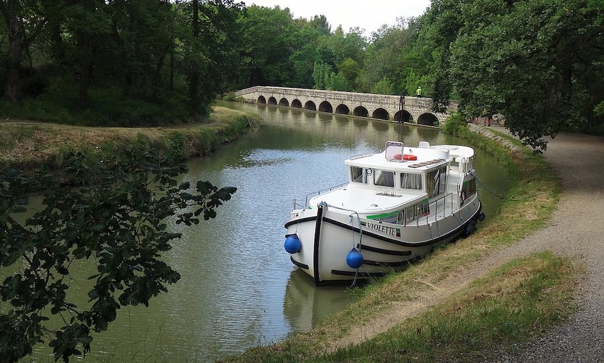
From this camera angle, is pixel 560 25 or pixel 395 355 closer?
pixel 395 355

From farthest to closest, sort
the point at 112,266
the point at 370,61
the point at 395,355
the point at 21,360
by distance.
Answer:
the point at 370,61 → the point at 21,360 → the point at 395,355 → the point at 112,266

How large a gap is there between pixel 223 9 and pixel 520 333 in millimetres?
32754

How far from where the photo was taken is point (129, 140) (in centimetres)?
2503

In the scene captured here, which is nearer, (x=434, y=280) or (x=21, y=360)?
(x=21, y=360)

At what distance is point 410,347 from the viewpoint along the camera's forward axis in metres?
7.31

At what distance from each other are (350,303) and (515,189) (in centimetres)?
1153

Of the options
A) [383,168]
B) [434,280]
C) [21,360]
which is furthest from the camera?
[383,168]

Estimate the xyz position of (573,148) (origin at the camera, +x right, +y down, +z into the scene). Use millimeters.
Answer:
(13735, -1664, 29531)

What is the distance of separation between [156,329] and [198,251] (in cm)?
462

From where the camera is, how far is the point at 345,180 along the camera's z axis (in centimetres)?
2533

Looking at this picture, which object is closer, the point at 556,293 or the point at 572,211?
the point at 556,293

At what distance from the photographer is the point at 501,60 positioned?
59.4 feet

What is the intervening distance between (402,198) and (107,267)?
1086 cm

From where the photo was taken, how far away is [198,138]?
3072 centimetres

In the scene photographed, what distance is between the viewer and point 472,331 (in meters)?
7.73

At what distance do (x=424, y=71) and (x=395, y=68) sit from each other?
781 cm

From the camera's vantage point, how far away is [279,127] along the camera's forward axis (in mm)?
48906

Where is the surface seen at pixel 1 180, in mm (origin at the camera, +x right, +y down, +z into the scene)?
(-2824, -13, 5488)

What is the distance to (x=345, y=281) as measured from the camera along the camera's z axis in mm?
13930

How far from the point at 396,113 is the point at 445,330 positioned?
5000 centimetres

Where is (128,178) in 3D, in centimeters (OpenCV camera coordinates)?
(-167, -3, 561)

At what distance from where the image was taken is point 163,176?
238 inches
